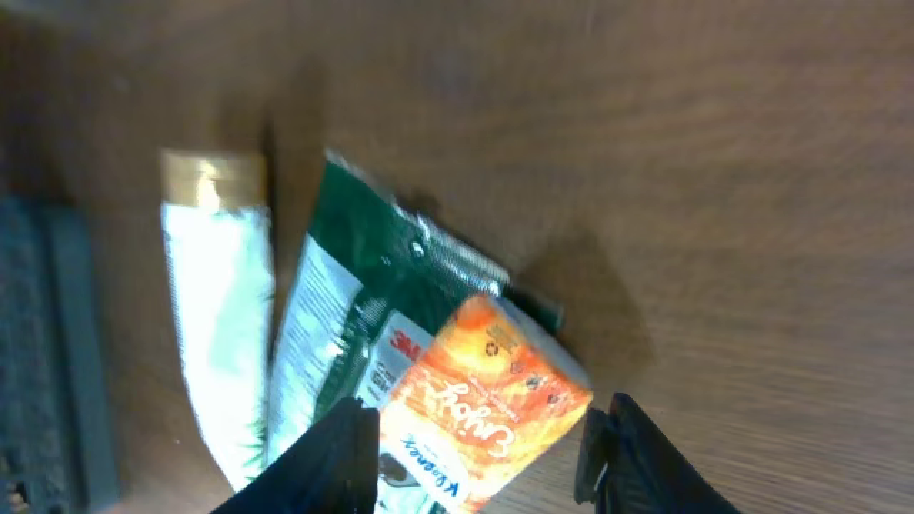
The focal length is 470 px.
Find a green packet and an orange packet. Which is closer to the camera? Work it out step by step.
Green packet: at (389, 271), depth ≈ 21.1 cm
Orange packet: at (490, 397), depth ≈ 15.6 cm
Compare the depths: 15.6 < 21.1
Answer: orange packet
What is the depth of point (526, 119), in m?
0.171
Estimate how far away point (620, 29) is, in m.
0.149
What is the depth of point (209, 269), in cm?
23.1
